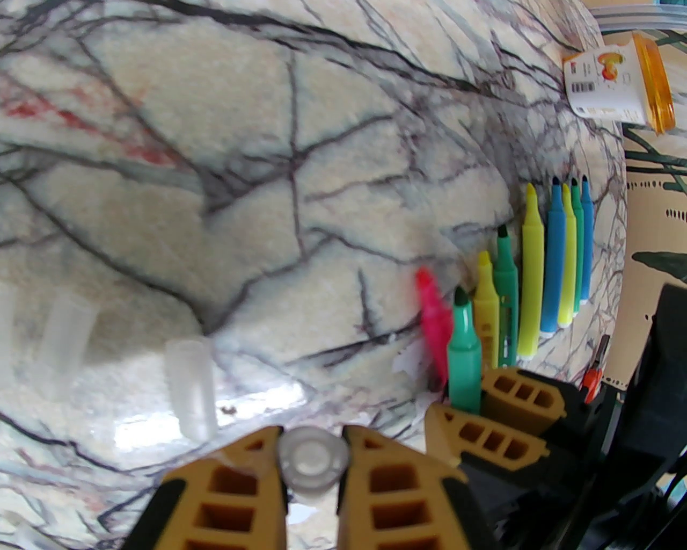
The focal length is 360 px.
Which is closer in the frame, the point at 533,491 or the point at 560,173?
the point at 533,491

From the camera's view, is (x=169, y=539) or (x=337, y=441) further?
(x=337, y=441)

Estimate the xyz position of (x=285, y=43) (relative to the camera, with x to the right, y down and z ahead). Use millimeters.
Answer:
(-10, -82, 114)

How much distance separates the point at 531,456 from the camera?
4.15 inches

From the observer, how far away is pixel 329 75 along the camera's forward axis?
0.125 meters

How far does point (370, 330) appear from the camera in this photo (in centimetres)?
15.3

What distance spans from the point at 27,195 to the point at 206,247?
6.6cm

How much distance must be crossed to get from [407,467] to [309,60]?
134 millimetres

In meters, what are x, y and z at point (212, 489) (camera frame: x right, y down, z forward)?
(-0.021, 0.047, 0.062)

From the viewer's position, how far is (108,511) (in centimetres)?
10.7

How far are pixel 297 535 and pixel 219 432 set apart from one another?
0.319 feet

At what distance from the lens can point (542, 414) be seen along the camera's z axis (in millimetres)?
122

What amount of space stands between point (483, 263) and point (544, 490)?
0.118 metres

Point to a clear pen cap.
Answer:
(313, 464)

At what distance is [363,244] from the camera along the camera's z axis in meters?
0.143

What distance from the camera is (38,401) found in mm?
91

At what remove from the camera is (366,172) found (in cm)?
13.9

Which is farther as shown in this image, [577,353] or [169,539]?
[577,353]
